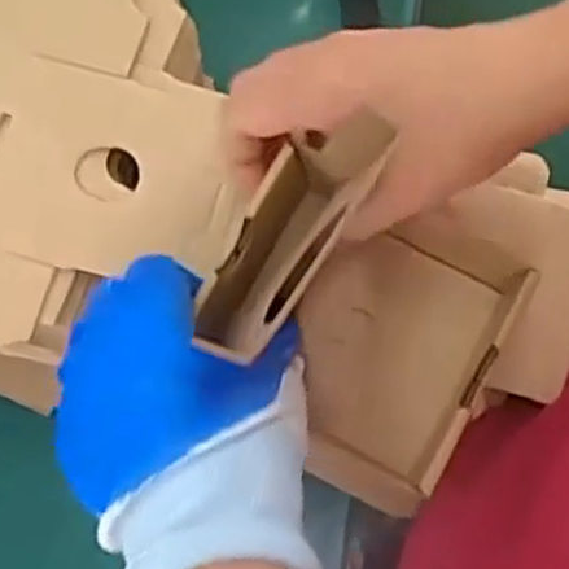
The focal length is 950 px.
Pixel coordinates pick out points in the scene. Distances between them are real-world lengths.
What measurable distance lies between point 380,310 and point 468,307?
0.04 meters

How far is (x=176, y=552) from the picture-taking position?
291 mm

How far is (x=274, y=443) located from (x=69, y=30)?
0.24 metres

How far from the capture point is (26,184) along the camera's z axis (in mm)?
429

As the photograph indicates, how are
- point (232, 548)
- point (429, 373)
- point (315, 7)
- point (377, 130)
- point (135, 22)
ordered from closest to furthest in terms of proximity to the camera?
point (232, 548), point (377, 130), point (429, 373), point (135, 22), point (315, 7)

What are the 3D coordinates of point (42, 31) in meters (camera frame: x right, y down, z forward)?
(-0.116, -0.121, 0.447)

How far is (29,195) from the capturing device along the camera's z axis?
0.43 meters

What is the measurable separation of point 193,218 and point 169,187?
0.02 m

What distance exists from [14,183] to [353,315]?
6.48 inches

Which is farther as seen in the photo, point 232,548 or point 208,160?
point 208,160

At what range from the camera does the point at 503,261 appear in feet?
1.34

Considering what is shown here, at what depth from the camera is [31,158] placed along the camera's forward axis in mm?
433

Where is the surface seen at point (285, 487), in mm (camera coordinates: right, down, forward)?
(0, 64, 303)

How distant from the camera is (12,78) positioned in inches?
17.40

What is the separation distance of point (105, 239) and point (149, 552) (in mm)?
167

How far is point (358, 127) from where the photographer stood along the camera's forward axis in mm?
341

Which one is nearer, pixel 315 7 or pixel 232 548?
pixel 232 548

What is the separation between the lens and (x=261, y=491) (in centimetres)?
29.7

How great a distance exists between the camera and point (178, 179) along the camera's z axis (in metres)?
0.43

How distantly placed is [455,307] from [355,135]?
0.339 ft

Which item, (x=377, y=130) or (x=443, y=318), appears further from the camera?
(x=443, y=318)

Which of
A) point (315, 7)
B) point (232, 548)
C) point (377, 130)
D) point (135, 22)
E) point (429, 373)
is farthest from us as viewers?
point (315, 7)

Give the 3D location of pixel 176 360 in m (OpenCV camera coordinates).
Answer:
(-0.036, 0.026, 0.323)
